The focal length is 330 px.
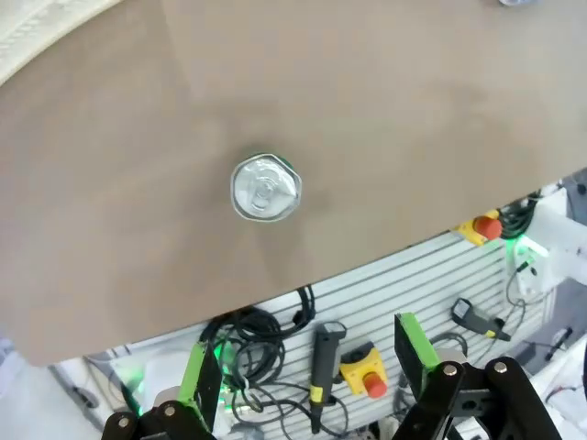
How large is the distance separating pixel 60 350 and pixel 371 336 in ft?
1.842

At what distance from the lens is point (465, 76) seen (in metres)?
0.374

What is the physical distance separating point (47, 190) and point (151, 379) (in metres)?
0.352

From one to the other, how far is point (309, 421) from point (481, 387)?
65.9 cm

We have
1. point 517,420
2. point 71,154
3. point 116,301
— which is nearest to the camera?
point 517,420

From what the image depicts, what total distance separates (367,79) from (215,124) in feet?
0.604

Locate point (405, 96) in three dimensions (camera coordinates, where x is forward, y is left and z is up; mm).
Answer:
(371, -130, 175)

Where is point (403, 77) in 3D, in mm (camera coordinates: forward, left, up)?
(361, -126, 197)

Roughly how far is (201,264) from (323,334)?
0.953 ft

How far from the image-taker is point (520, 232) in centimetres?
60.0

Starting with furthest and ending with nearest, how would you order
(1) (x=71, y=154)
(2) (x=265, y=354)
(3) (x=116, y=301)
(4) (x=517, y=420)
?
(2) (x=265, y=354), (3) (x=116, y=301), (1) (x=71, y=154), (4) (x=517, y=420)

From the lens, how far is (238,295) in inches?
16.26

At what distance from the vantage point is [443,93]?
377 millimetres

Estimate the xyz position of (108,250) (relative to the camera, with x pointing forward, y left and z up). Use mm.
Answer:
(360, 235, -16)

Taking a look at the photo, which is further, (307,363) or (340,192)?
(307,363)

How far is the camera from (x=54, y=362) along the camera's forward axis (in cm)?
38.7

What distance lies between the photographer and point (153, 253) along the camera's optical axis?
1.223 feet

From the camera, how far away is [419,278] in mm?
612

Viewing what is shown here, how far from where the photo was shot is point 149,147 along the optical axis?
33.3 centimetres

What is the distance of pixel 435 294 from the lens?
633mm

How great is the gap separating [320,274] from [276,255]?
6.5 centimetres

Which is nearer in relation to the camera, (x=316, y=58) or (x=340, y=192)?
(x=316, y=58)
